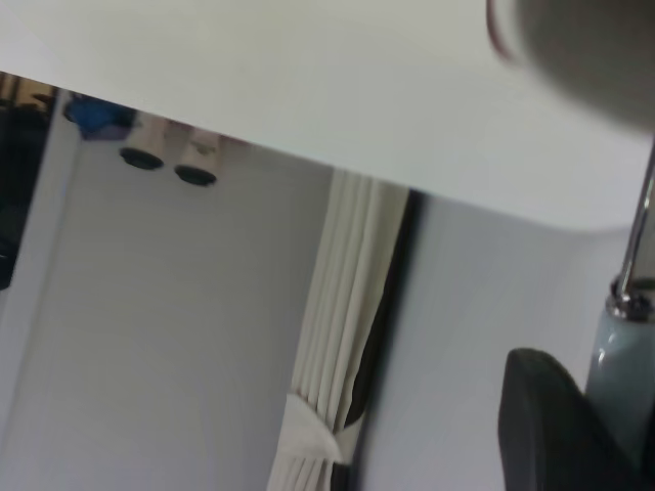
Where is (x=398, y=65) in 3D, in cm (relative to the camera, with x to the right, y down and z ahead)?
(3.2, -9.4, 31.4)

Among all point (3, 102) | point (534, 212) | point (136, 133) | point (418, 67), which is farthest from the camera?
point (3, 102)

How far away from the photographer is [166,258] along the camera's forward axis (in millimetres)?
1349

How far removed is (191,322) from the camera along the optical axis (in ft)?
4.42

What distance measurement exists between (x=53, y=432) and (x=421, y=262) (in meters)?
0.91

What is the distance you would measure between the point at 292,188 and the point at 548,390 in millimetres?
1253

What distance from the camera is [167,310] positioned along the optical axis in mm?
1349

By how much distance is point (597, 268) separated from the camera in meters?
0.57

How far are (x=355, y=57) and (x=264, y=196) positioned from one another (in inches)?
40.84

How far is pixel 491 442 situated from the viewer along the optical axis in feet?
2.25

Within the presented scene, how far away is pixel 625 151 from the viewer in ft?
1.20

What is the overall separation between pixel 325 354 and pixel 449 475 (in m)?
0.31

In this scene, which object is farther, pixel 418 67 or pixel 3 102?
pixel 3 102

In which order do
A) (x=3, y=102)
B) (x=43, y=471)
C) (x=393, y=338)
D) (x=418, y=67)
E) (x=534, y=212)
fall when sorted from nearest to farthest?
(x=418, y=67), (x=534, y=212), (x=393, y=338), (x=43, y=471), (x=3, y=102)

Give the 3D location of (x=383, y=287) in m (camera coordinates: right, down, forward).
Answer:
(0.077, 0.055, 0.983)

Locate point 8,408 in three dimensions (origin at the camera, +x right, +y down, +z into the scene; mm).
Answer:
(-699, 335, 1360)

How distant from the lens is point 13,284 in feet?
4.43

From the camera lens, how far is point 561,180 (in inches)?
17.39

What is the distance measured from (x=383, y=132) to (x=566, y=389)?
32.8 centimetres

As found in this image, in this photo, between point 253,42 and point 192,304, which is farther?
point 192,304

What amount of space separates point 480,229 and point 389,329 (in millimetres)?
302

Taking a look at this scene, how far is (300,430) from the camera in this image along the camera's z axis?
3.508 ft
